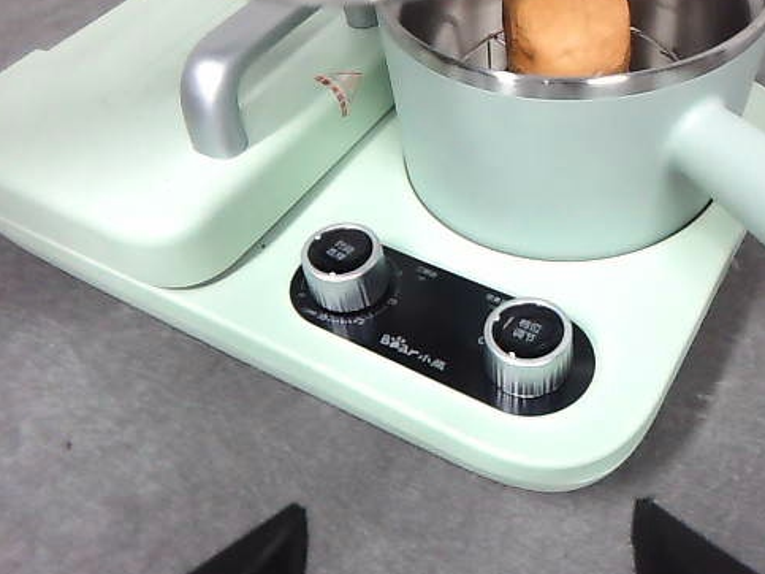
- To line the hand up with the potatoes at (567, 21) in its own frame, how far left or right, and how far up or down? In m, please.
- Right: 0.039 metres, then up: 0.092 metres
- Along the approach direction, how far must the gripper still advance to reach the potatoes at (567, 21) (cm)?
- 20.0 centimetres
